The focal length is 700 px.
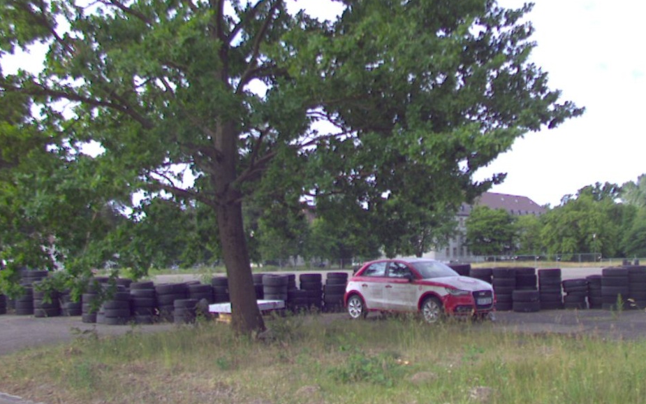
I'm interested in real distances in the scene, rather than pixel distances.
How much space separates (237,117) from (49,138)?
194 inches

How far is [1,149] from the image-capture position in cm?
1221

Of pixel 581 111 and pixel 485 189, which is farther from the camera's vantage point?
pixel 485 189

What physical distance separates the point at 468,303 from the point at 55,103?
8.74 meters

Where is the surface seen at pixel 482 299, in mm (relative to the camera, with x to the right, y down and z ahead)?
(3480, 2049, 14845)

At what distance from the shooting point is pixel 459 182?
8.54 m

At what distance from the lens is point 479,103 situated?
9.81m

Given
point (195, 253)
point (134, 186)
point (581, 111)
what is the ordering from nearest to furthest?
point (134, 186) < point (581, 111) < point (195, 253)

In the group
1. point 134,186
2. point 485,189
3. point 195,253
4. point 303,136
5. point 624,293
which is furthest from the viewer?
point 624,293

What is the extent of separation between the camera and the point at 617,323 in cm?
1425

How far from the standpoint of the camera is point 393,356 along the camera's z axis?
8.51 m

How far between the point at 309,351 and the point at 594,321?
8.16m

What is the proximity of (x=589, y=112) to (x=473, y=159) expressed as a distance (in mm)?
2776

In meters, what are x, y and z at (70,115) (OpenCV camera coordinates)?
(-4.25, -1.40, 12.13)

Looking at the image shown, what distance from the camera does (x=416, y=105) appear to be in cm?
827

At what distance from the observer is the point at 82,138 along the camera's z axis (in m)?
13.1

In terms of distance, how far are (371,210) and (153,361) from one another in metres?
5.13

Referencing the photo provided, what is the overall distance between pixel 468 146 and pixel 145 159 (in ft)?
12.1

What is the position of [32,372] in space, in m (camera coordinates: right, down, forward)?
(-3.68, 2.11, 8.90)

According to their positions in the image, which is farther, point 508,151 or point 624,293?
point 624,293

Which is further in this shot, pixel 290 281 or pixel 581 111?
pixel 290 281

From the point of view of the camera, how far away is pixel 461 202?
834cm

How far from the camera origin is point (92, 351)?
930 centimetres
